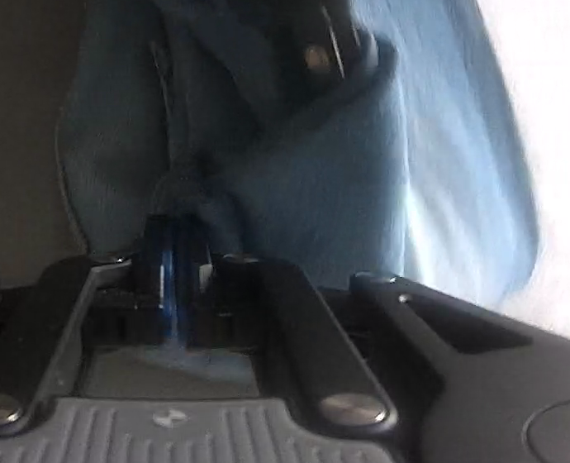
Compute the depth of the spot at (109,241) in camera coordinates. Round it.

About 15 cm

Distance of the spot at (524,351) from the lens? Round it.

About 8 cm

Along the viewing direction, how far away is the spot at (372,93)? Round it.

About 13 cm

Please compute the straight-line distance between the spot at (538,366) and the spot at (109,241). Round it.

About 11 cm

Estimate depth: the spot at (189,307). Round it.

About 10 cm

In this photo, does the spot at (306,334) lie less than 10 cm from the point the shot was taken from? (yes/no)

Yes

